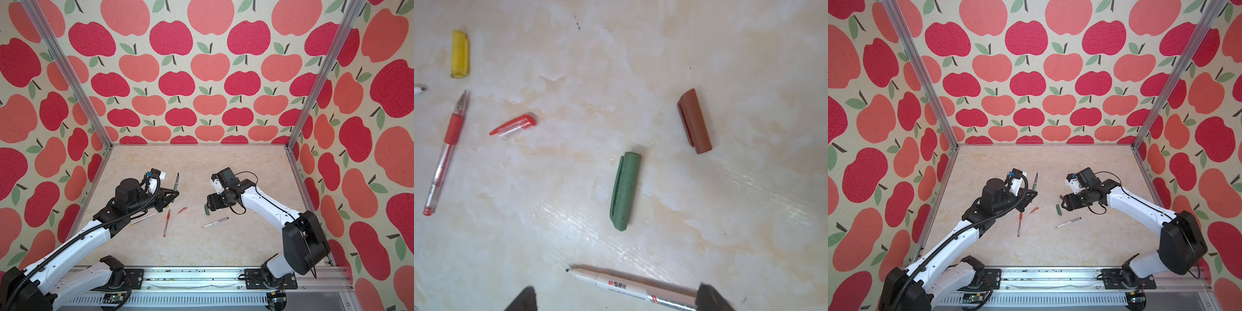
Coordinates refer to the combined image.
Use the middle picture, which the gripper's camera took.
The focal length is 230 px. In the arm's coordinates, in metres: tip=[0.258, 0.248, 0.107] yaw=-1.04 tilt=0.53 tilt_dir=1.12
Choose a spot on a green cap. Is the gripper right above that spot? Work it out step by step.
Green cap: pixel (625, 191)
Where the gripper would land: (652, 233)
Gap right in the image ~ -0.019 m
Gap up in the image ~ 0.032 m
Image right, in the arm's axes = (cos(yaw), sin(yaw)) = (cos(-1.04), sin(-1.04)) = (0.506, -0.862)
Image up, in the arm's axes = (-sin(yaw), cos(yaw)) = (0.862, 0.506)
Move = gap right * image right + gap up * image up = -0.019 * (0.506, -0.862) + 0.032 * (0.862, 0.506) = (0.018, 0.033) m
New position = tip + move = (0.258, 0.248) + (0.018, 0.033) = (0.276, 0.281) m
Distance to move = sqrt(0.018**2 + 0.033**2) = 0.038 m
Lined up (within 0.02 m)? 0.038 >= 0.02, so no
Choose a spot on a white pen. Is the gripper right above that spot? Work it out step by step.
White pen: pixel (633, 287)
Where the gripper would land: (652, 233)
Gap right in the image ~ -0.013 m
Gap up in the image ~ -0.041 m
Image right, in the arm's axes = (cos(yaw), sin(yaw)) = (cos(-1.04), sin(-1.04)) = (0.506, -0.862)
Image up, in the arm's axes = (-sin(yaw), cos(yaw)) = (0.862, 0.506)
Move = gap right * image right + gap up * image up = -0.013 * (0.506, -0.862) + (-0.041) * (0.862, 0.506) = (-0.042, -0.010) m
New position = tip + move = (0.258, 0.248) + (-0.042, -0.010) = (0.216, 0.238) m
Distance to move = sqrt((-0.042)**2 + (-0.010)**2) = 0.043 m
Lined up (within 0.02 m)? 0.043 >= 0.02, so no
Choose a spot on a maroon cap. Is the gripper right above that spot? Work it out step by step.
Maroon cap: pixel (693, 121)
Where the gripper would land: (652, 233)
Gap right in the image ~ 0.030 m
Gap up in the image ~ 0.081 m
Image right, in the arm's axes = (cos(yaw), sin(yaw)) = (cos(-1.04), sin(-1.04)) = (0.506, -0.862)
Image up, in the arm's axes = (-sin(yaw), cos(yaw)) = (0.862, 0.506)
Move = gap right * image right + gap up * image up = 0.030 * (0.506, -0.862) + 0.081 * (0.862, 0.506) = (0.085, 0.015) m
New position = tip + move = (0.258, 0.248) + (0.085, 0.015) = (0.343, 0.263) m
Distance to move = sqrt(0.085**2 + 0.015**2) = 0.086 m
Lined up (within 0.02 m)? 0.086 >= 0.02, so no
